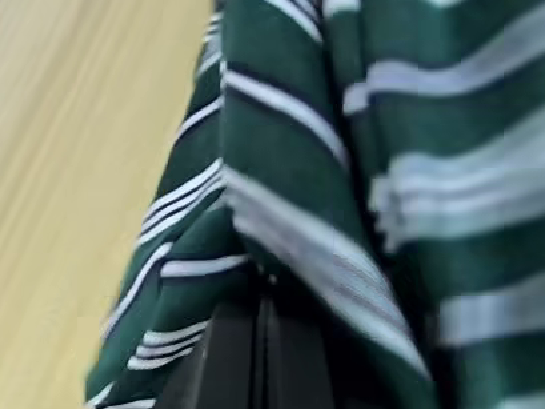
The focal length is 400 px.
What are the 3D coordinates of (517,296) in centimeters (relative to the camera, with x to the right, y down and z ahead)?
(4.7, 1.8, 7.8)

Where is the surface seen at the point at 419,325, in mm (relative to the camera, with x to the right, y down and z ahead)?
(30, 25, 80)

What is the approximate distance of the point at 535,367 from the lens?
7.3 centimetres

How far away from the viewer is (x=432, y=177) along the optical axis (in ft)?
0.29

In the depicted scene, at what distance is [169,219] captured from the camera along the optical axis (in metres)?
0.11

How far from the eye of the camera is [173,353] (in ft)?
0.30

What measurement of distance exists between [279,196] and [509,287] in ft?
0.16

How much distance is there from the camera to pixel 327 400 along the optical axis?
58 millimetres

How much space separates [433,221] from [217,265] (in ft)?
0.15

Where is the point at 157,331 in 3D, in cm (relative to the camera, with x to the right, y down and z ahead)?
(-2.7, 3.0, 9.2)

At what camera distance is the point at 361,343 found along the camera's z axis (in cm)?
6.7

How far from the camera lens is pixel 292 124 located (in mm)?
79

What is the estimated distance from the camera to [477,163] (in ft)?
0.30

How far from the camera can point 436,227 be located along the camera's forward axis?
8.4 cm
